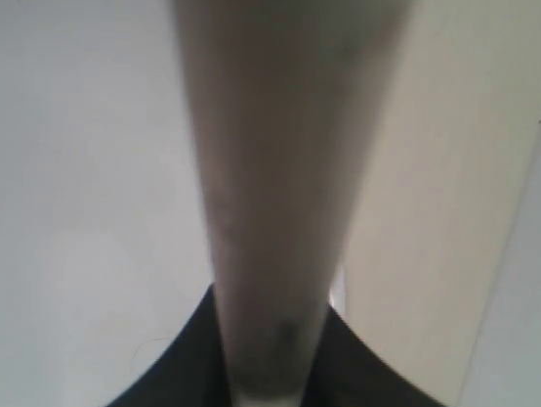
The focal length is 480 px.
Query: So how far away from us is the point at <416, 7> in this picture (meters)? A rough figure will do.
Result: 0.19 meters.
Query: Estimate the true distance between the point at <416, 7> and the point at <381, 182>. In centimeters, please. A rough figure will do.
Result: 7 centimeters.
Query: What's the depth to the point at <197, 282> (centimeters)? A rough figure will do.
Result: 18 centimeters.
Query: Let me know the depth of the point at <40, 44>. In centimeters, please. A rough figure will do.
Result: 13 centimeters.
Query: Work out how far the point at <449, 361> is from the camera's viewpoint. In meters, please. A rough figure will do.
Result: 0.29 meters.
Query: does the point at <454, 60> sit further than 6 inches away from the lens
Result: Yep.
